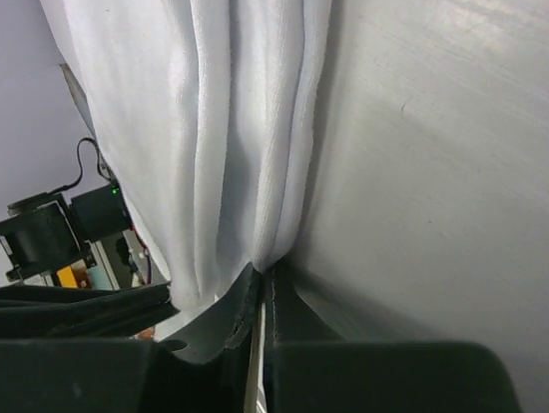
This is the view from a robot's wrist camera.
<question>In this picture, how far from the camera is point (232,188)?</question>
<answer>About 5.5 inches.</answer>
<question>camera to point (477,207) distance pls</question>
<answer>The camera is 2.5 inches from point (477,207).</answer>
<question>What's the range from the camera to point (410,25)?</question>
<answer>I'd say 2.4 inches.</answer>
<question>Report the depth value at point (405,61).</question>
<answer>I'd estimate 2.6 inches.</answer>
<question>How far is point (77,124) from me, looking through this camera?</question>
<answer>Somewhere near 28.1 inches.</answer>
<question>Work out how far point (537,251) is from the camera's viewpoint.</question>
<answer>Approximately 2.2 inches.</answer>
